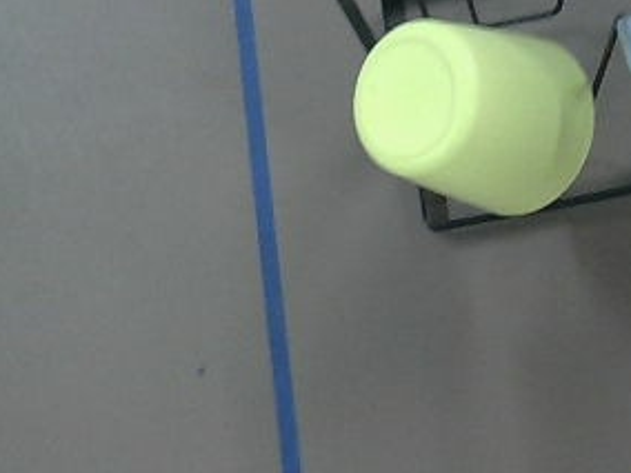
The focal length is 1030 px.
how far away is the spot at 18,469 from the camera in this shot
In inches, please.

22.9 inches.

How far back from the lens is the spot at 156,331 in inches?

22.5 inches.

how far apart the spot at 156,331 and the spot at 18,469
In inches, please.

4.2 inches.

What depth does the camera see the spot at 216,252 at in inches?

22.4 inches.

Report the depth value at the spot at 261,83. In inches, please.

22.7 inches.

